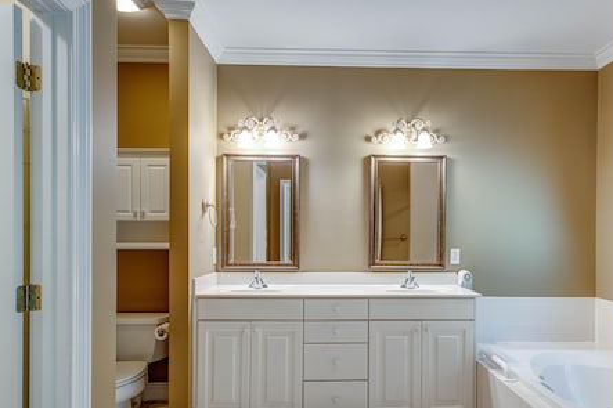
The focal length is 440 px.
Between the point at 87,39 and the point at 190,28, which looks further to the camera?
the point at 190,28

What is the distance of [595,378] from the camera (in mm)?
2451

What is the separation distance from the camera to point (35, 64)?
4.76 feet

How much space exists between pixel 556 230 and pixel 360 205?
147cm

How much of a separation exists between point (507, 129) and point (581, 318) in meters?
1.50

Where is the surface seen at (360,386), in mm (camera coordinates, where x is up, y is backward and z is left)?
(-1154, -2657, -342)

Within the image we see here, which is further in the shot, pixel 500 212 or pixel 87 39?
pixel 500 212

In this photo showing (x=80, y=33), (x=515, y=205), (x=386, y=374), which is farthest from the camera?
(x=515, y=205)

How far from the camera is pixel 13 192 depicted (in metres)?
1.38

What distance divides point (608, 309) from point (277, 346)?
91.1 inches

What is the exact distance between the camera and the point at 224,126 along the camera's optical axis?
10.8 feet

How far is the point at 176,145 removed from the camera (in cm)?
269

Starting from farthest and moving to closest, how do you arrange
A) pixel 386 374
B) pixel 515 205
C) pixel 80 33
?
pixel 515 205
pixel 386 374
pixel 80 33

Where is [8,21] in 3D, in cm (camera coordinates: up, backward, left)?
(54, -143, 88)

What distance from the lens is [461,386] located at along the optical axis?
2.62 meters

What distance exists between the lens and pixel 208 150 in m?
3.09

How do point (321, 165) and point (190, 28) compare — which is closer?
point (190, 28)

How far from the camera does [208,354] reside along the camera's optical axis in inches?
106

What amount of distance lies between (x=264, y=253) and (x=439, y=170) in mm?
1417

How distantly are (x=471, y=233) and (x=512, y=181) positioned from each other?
1.61 ft

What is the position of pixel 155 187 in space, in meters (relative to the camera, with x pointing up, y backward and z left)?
(0.10, -3.04, 1.00)

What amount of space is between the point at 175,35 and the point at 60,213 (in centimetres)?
166

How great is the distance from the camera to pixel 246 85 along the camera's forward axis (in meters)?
3.30
